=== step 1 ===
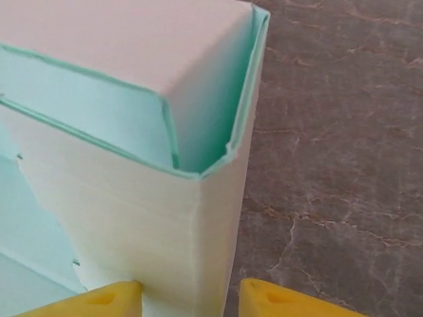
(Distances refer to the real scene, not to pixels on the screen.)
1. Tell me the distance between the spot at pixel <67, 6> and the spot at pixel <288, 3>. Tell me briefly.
29.0 cm
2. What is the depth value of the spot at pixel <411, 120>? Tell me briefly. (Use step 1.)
Its depth is about 28.8 cm.
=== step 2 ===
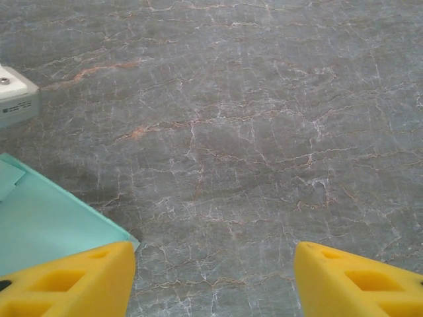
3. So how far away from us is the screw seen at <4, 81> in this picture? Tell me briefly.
I'd say 18.3 cm.
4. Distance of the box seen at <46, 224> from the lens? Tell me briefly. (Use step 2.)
The depth is 24.9 cm.
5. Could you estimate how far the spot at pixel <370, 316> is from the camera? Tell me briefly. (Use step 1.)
About 23.3 cm.
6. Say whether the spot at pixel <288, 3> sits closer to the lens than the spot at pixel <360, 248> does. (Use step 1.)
no
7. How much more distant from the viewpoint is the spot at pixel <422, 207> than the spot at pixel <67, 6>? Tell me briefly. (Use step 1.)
Close to 18.0 cm.
